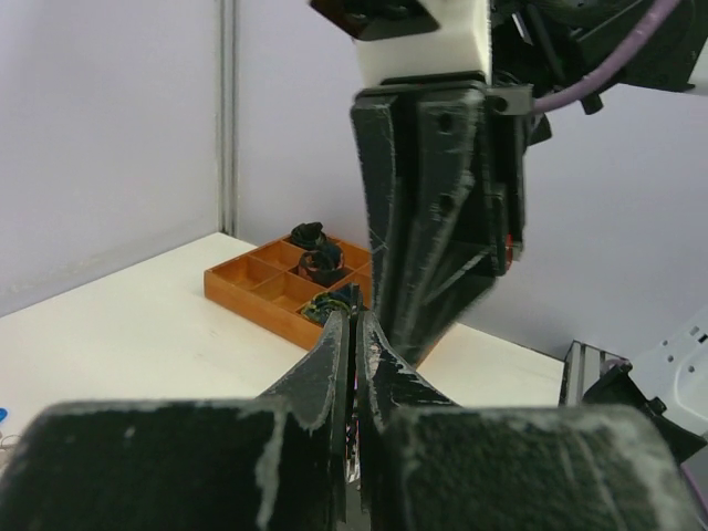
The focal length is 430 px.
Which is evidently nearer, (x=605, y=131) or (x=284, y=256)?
(x=605, y=131)

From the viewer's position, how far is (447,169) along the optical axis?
173 millimetres

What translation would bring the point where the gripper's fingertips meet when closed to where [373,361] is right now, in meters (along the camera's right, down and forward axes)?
(0.005, 0.003, -0.050)

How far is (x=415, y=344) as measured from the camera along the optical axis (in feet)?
0.614

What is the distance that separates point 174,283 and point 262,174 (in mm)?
298

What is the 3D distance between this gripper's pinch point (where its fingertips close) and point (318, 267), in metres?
0.563

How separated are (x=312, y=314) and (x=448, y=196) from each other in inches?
17.57

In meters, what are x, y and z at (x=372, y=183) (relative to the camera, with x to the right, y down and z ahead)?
(0.005, -0.037, 0.195)

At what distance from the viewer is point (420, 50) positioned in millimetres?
179

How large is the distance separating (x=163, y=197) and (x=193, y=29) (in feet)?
0.980

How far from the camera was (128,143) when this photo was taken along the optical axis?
70.2cm

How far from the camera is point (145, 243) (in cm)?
79.2

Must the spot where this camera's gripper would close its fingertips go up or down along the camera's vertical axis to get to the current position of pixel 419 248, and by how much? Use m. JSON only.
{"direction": "up", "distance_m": 0.026}

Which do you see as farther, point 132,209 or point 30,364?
point 132,209

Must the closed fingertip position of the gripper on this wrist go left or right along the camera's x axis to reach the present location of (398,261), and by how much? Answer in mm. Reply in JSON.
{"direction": "right", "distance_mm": 20}

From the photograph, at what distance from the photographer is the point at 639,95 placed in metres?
0.566

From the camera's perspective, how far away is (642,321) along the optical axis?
65.8 cm

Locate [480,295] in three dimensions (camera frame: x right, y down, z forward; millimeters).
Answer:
(61, 16, 220)

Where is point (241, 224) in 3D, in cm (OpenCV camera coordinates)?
(-26.5, -9.1, 96.0)

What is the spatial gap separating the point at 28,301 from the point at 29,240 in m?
0.089

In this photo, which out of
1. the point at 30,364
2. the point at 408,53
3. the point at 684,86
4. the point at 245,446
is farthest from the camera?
the point at 30,364

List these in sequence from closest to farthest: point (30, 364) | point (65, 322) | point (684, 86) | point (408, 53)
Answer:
1. point (408, 53)
2. point (684, 86)
3. point (30, 364)
4. point (65, 322)

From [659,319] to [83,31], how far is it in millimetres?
931

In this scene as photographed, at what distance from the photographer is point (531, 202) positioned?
67.2 centimetres

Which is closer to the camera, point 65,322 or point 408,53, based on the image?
point 408,53

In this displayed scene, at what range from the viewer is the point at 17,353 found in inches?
20.75

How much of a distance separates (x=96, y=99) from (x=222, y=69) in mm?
257
